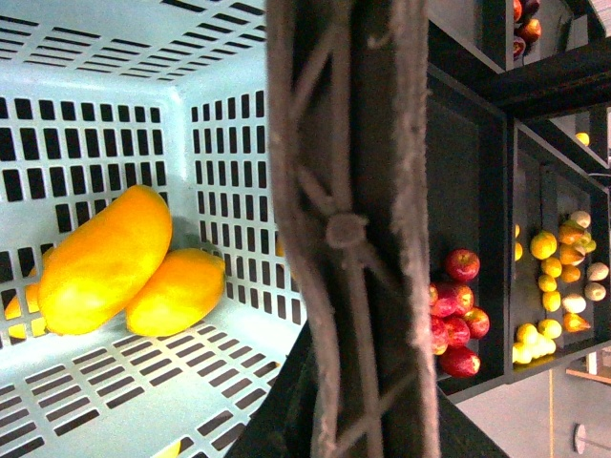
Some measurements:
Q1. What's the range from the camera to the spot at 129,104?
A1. It's about 29.3 cm away.

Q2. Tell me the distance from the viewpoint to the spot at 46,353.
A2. 26.9 cm.

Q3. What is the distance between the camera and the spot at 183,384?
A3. Around 25.8 cm.

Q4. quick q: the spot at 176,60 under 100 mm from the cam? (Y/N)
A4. N

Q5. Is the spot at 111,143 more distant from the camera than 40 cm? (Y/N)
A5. N

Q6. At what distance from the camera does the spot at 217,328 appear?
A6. I'd estimate 31.7 cm.

